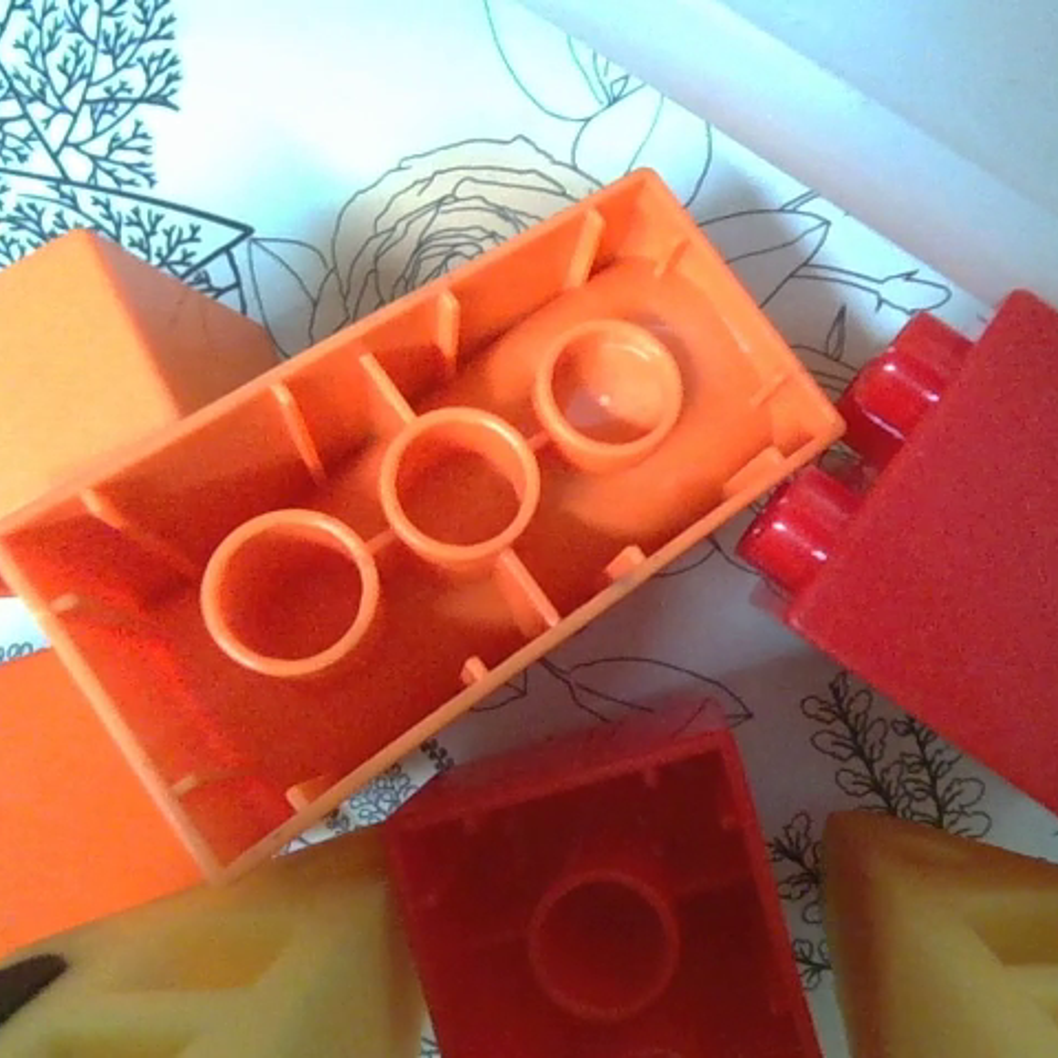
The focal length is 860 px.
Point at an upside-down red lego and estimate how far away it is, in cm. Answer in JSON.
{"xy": [605, 904], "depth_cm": 7.8}
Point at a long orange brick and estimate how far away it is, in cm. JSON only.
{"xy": [419, 508], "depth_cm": 7.7}
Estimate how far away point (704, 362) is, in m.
0.08
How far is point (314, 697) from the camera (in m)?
0.07
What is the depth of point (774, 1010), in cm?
7.5
